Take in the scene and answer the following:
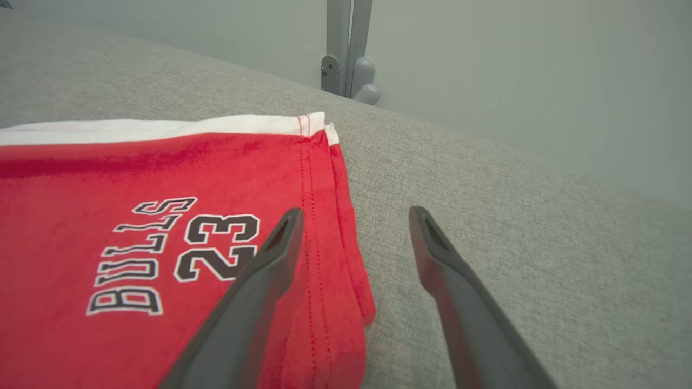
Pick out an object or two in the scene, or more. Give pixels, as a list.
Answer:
- stitched hem [319, 216]

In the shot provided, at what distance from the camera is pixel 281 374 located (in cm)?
9.5

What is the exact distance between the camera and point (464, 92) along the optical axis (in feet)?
1.322

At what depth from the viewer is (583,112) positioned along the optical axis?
357 millimetres

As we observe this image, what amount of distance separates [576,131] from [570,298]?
0.379 meters

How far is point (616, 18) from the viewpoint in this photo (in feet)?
0.878

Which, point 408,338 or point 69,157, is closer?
point 408,338

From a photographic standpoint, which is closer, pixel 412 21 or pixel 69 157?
pixel 69 157

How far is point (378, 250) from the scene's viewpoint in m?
0.129

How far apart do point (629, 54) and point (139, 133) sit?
49.1cm

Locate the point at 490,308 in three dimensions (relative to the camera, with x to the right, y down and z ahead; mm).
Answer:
(35, 28, 64)

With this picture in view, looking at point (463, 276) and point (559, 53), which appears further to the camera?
point (559, 53)

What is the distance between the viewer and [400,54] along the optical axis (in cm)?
39.7

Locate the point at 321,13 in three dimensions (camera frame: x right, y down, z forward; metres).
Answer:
(-0.037, -0.272, 0.392)

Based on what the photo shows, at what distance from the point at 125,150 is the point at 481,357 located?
0.648ft

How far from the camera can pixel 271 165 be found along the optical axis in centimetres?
16.4

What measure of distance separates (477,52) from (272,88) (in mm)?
295

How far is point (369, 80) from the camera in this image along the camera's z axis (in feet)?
1.488
